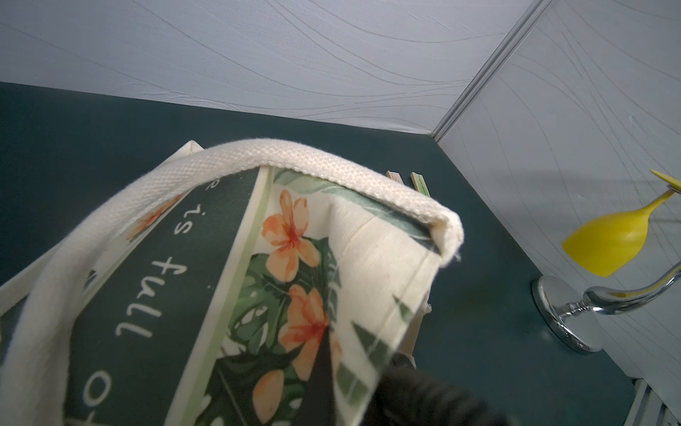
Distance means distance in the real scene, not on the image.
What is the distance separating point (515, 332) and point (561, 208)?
0.325m

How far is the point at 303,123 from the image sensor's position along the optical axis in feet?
1.811

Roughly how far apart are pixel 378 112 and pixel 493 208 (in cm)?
42.6

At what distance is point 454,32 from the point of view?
0.549m

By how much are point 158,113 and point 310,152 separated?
1.442 ft

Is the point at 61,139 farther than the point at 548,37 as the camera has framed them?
No

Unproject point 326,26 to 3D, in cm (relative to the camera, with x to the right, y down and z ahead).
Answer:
(-1.9, -31.3, 44.0)

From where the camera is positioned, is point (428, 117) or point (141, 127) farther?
point (428, 117)

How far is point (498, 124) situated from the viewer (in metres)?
0.671

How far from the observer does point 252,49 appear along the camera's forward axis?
424mm

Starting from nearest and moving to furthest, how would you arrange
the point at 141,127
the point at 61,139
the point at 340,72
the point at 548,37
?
the point at 61,139, the point at 141,127, the point at 340,72, the point at 548,37

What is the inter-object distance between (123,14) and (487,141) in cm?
83.1

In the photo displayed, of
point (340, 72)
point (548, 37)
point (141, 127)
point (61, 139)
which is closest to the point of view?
point (61, 139)

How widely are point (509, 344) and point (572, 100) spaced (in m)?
0.525

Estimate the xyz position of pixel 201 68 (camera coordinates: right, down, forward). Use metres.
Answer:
(-0.239, -0.228, 0.419)

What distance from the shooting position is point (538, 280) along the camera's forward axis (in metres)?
0.528

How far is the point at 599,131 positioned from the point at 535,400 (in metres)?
0.521

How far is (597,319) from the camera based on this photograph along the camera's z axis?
530 mm

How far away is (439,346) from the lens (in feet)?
1.178

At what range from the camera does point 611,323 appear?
517 millimetres

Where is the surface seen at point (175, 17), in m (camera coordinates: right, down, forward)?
(-0.243, -0.266, 0.355)

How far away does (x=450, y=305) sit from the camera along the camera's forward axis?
41.3 cm

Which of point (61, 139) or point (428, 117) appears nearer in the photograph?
point (61, 139)
